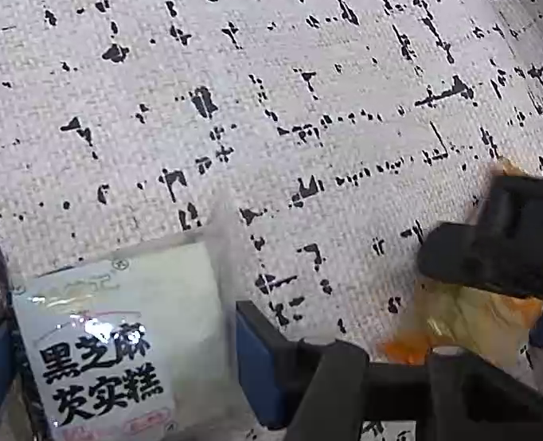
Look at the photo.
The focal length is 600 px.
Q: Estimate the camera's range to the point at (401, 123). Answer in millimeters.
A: about 221 millimeters
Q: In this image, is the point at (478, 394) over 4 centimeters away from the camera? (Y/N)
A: Y
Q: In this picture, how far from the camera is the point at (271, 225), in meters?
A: about 0.190 meters
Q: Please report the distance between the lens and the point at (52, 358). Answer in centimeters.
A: about 12.4 centimeters
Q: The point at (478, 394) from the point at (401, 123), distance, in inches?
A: about 5.7 inches
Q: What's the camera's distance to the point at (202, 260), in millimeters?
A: about 147 millimeters
